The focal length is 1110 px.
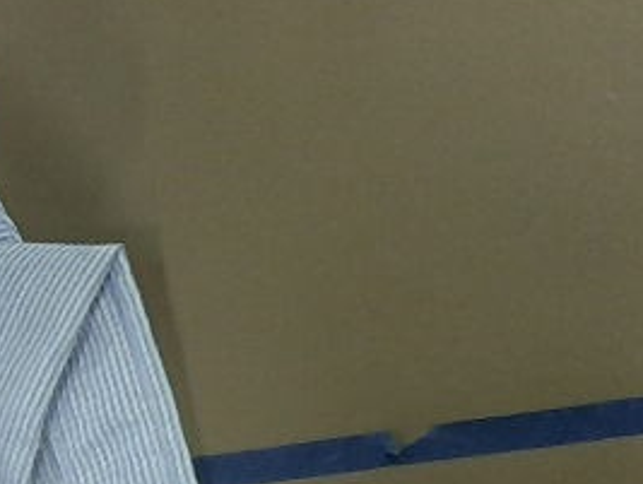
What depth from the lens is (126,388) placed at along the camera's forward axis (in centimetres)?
32.7

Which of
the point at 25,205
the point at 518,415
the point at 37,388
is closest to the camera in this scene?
the point at 518,415

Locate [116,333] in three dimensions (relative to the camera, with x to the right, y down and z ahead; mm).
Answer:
(-59, 27, 331)

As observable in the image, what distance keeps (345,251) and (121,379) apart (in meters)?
0.074

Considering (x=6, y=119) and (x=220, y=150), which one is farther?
(x=6, y=119)

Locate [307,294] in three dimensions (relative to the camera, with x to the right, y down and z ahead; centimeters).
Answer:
(-0.4, 1.5, 32.3)

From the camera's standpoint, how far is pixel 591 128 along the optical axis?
0.308 m

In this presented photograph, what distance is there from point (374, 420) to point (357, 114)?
0.291 ft

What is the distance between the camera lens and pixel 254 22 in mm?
342

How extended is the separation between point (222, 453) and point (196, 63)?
0.118m

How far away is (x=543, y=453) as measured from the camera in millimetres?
298

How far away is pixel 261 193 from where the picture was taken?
332 millimetres

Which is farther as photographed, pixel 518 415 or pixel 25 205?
pixel 25 205

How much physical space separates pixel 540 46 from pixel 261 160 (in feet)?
0.292

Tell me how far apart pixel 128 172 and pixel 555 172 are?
12.9 cm

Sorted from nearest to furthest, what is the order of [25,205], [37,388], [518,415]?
[518,415], [37,388], [25,205]

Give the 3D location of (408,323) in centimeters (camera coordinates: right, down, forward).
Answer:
(2.4, 2.3, 31.4)

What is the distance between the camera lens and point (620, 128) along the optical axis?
306 millimetres

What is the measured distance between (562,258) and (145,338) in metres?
0.122

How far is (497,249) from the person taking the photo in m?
0.310

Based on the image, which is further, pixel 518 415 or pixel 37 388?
pixel 37 388

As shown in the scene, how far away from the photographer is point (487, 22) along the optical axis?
321mm

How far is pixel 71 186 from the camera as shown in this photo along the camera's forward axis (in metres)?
0.350
